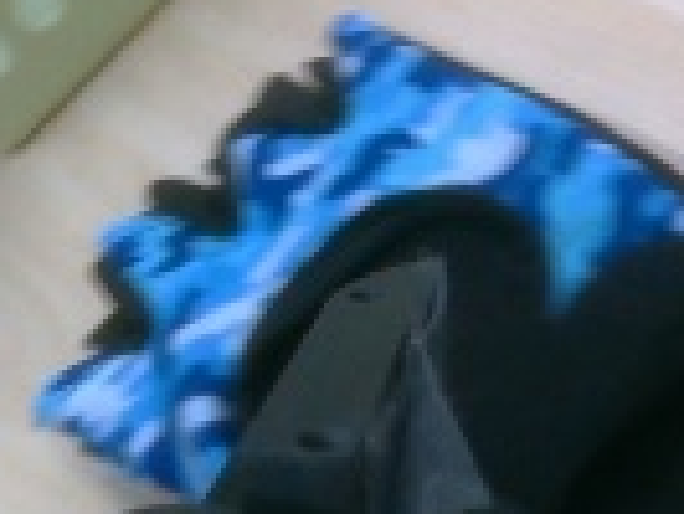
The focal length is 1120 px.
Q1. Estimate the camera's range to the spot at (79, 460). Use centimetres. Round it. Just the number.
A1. 21

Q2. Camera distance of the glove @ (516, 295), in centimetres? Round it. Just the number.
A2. 16

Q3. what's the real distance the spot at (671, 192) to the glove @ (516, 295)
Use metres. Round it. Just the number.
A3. 0.03

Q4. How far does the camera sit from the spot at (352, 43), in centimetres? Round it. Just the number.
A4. 21

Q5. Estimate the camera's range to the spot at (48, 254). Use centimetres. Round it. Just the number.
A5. 25

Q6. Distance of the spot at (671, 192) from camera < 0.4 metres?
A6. yep

